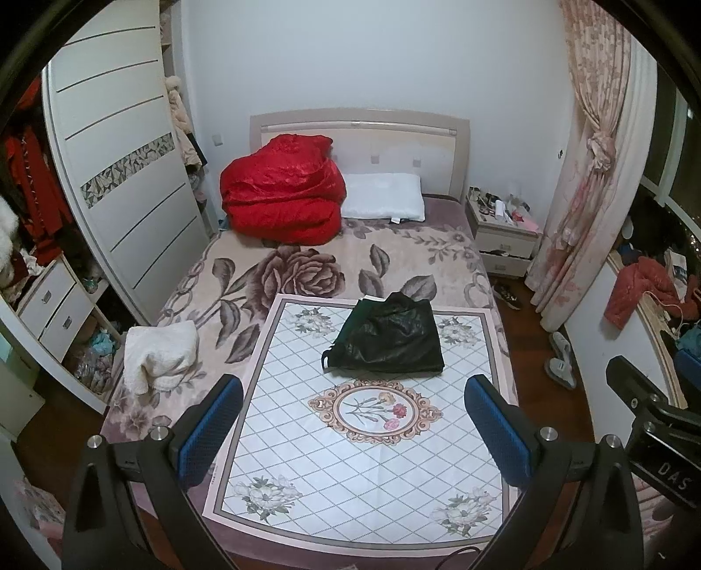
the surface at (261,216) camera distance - 110.0 cm
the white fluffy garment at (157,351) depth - 70.4 cm
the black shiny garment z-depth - 74.9 cm
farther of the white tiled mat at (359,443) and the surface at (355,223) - the surface at (355,223)
